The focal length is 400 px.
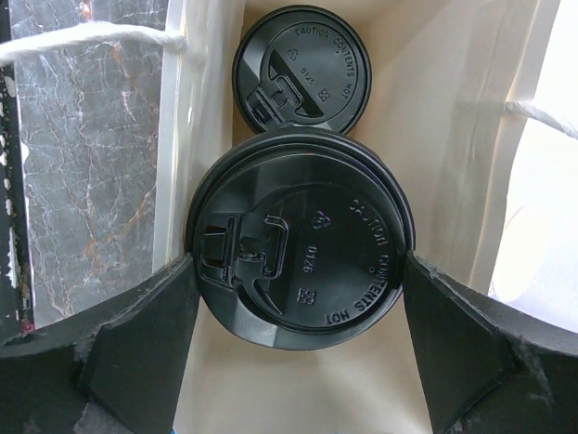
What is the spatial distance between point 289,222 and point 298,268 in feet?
0.054

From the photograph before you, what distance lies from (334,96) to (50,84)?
0.672 feet

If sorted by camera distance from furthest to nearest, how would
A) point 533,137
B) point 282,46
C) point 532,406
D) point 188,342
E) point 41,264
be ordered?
point 533,137 → point 41,264 → point 282,46 → point 188,342 → point 532,406

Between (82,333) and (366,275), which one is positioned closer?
(82,333)

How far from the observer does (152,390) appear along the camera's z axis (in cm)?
10.2

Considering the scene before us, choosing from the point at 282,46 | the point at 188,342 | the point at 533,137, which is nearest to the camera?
the point at 188,342

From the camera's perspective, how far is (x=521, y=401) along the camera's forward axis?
0.217 feet

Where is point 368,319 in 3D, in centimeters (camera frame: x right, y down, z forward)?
(2.9, 3.6, 14.2)

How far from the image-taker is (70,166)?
0.306 meters

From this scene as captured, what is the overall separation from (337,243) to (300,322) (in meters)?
0.032

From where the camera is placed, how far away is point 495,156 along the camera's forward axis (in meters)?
0.143

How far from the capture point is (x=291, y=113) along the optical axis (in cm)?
22.3

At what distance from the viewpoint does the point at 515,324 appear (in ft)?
0.267

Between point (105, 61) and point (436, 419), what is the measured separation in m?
0.313

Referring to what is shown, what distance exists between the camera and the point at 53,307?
325 millimetres

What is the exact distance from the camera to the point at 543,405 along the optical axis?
6.0cm

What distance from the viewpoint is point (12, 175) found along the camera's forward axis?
28.7 cm

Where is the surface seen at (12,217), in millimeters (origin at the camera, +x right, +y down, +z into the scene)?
(-198, 1, 293)

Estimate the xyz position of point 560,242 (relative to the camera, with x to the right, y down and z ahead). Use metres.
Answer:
(0.462, 0.043, 0.658)

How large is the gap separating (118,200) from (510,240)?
32.4 centimetres

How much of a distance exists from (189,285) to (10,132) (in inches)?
9.04

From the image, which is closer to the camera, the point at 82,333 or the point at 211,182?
the point at 82,333

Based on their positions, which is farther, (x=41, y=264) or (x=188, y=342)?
(x=41, y=264)
